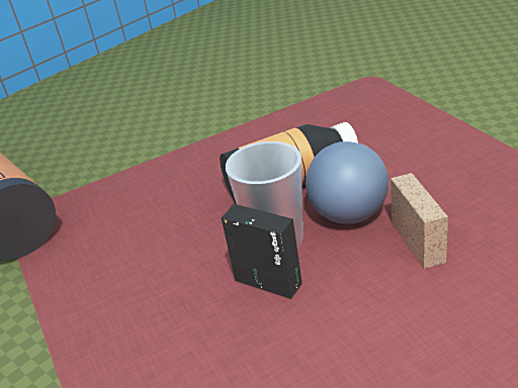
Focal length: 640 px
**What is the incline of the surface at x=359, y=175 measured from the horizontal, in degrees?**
49

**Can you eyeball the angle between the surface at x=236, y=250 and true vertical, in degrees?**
0

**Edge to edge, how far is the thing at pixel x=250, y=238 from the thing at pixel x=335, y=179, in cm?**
5.5

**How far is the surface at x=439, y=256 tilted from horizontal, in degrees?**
90

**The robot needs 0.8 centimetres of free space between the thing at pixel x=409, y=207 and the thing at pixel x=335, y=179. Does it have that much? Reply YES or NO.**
NO

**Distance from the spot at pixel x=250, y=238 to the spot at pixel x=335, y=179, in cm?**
8.5

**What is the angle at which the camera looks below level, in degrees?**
35

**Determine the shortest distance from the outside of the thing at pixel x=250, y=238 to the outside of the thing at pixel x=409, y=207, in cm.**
8.8

